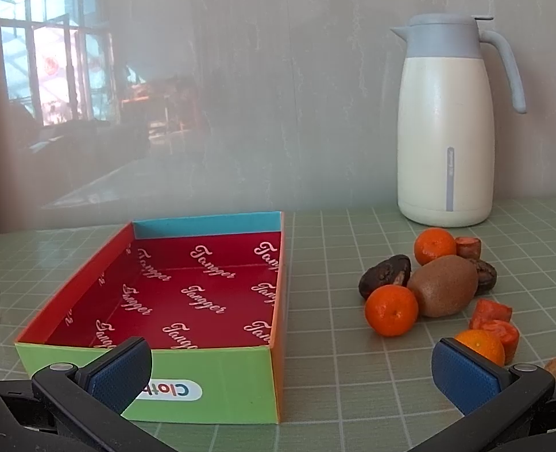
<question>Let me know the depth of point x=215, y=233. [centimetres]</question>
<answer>Close to 43.2 centimetres.</answer>
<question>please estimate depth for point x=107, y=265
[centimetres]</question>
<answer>Looks like 36.8 centimetres.</answer>
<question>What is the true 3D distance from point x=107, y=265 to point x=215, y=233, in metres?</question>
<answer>I get 0.115 metres.</answer>
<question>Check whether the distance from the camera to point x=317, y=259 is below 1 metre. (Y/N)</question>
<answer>Y.</answer>
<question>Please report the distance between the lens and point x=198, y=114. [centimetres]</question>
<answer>60.3 centimetres from the camera.</answer>
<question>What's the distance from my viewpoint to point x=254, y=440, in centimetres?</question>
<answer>About 21.7 centimetres.</answer>
